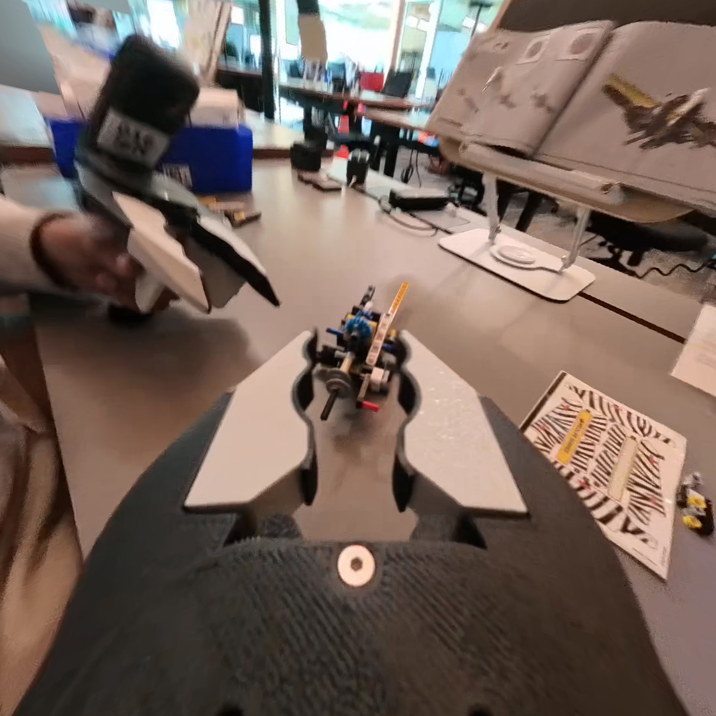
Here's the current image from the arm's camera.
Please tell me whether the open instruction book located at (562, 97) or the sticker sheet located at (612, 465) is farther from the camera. The open instruction book is the more distant one.
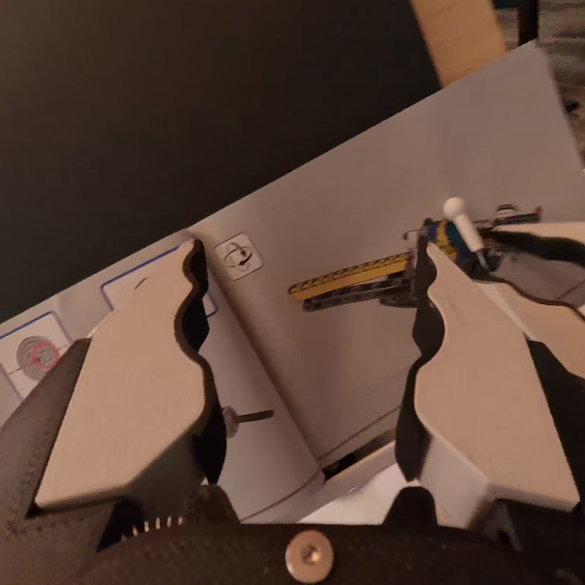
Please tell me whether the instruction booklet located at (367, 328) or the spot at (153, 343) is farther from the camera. The instruction booklet located at (367, 328) is the more distant one.
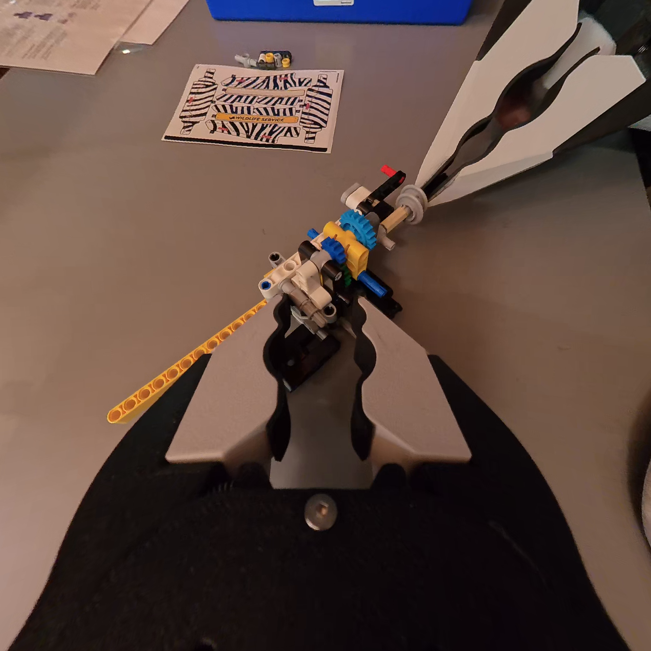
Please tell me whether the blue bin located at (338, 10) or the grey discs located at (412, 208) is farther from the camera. The blue bin is the more distant one.
